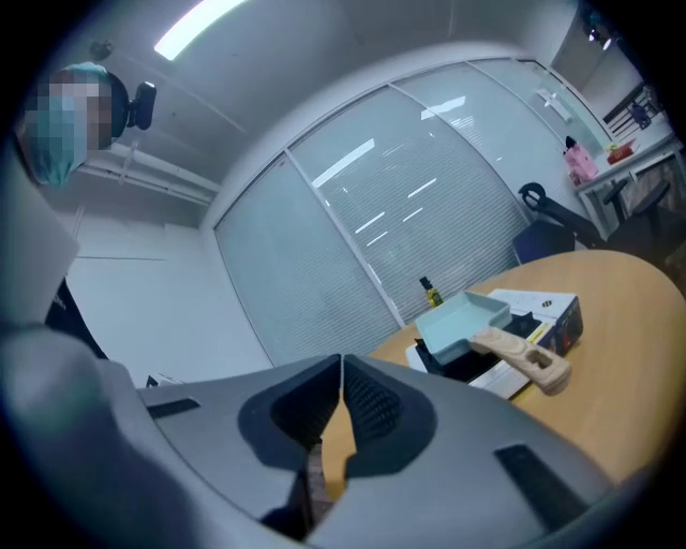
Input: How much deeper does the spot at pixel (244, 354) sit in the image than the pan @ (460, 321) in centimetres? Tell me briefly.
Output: Around 78.6 cm deeper.
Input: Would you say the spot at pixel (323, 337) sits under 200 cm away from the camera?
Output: Yes
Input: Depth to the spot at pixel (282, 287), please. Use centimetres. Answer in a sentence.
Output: That's 113.3 cm.
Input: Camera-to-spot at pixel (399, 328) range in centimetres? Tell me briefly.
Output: Approximately 91.8 cm.
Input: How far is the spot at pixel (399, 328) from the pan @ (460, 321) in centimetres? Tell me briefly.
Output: Estimated: 64.5 cm.
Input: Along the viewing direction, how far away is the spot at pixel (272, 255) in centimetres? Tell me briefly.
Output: Depth: 115.8 cm.
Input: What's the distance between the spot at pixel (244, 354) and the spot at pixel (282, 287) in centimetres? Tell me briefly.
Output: Around 64.8 cm, point to point.
